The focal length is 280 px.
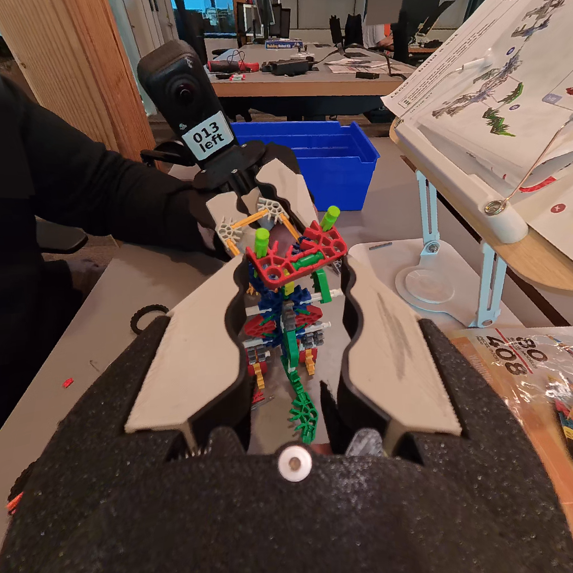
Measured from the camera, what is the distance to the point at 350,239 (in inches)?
17.89

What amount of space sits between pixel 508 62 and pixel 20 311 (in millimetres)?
570

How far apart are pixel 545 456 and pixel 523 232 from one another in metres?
0.180

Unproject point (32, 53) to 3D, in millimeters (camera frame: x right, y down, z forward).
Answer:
(-542, -500, 618)

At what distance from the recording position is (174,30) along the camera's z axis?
466.5 cm

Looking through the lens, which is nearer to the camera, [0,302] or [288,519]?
[288,519]

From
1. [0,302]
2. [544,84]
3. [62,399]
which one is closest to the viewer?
[544,84]

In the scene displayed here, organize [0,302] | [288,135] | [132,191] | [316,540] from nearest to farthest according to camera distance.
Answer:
[316,540] < [0,302] < [132,191] < [288,135]

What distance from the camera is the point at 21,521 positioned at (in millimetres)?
49

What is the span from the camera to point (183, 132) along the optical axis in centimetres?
23.2

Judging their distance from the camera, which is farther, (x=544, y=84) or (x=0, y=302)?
(x=0, y=302)

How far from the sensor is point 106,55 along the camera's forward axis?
2.162 feet

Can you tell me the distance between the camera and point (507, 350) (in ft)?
0.926

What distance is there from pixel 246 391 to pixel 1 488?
0.954ft

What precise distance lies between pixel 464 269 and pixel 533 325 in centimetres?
10.5

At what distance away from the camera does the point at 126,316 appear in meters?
0.350

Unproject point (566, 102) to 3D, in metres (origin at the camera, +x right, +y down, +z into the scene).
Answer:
(0.198, -0.130, 0.188)

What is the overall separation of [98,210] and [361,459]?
0.488m

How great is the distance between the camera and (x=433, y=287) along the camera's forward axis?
0.354 metres

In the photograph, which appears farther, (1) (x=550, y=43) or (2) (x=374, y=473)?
(1) (x=550, y=43)

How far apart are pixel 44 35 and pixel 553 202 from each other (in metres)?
0.924

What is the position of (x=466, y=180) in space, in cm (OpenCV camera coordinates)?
(13.2, -7.7, 19.7)

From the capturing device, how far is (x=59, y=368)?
30.0cm
